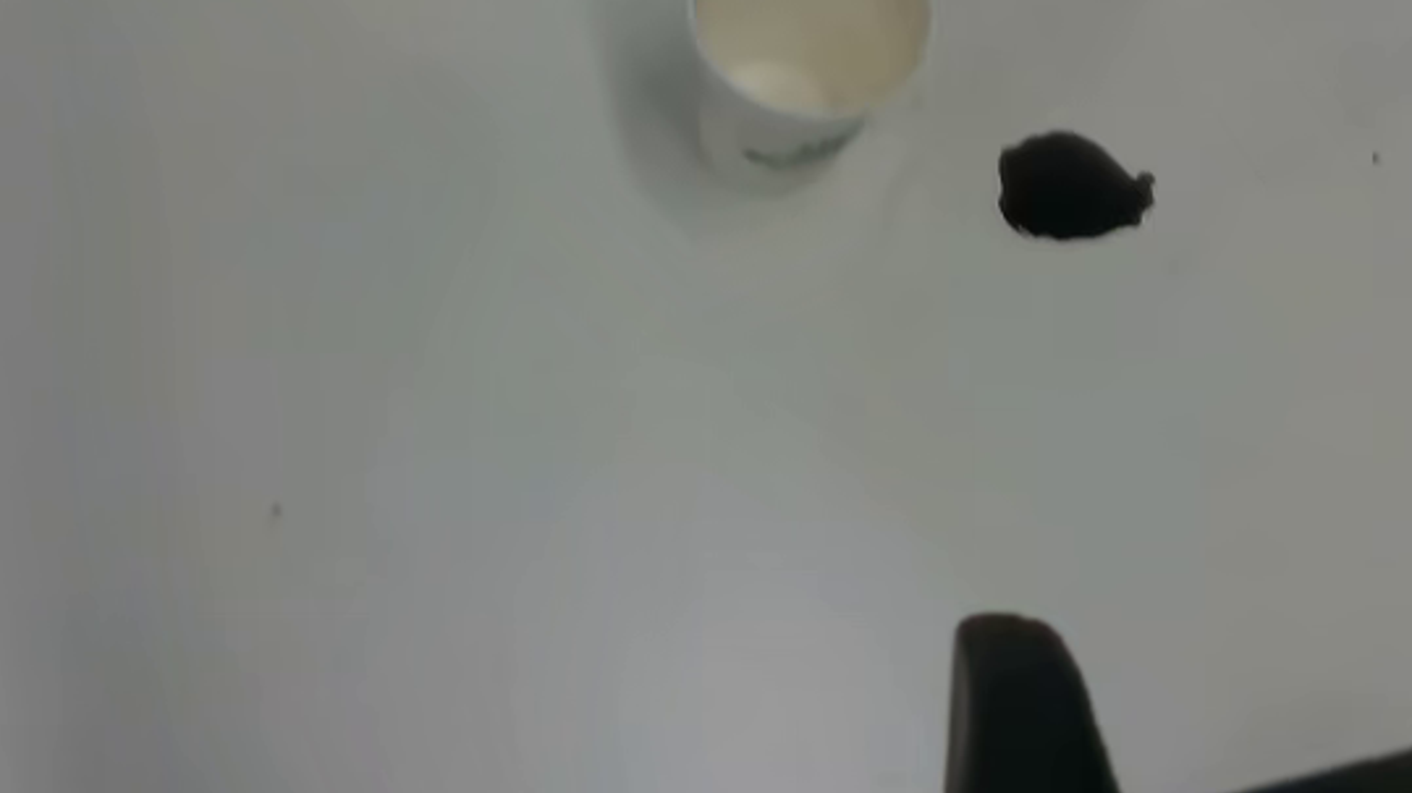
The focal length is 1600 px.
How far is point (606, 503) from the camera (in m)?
0.63
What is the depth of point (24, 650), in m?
0.60
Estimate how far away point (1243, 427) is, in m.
0.67
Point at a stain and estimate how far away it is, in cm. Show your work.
Pixel: (1064, 189)
Opposite edges: (1002, 185), (1153, 185)
Apparent span = 1153 − 1002 = 151 px
Actual span ≈ 6.6 cm
Depth = focal length × actual span ÷ apparent span = 1600 × 6.6 ÷ 151 = 69.9 cm
